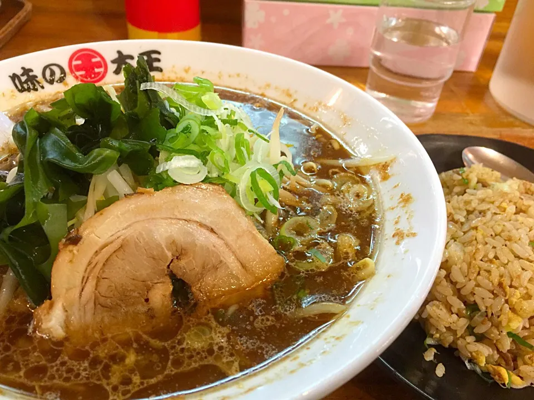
Q: So how far away from us is the sliced chashu pork in this picture (centimeters)? Use a full sentence.
A: Measured from the camera, the sliced chashu pork is 23.6 cm away.
Q: So how long's the sliced chashu pork (centimeters)? Use a full sentence.
A: Taking its longest dimension, the sliced chashu pork measures about 8.5 cm.
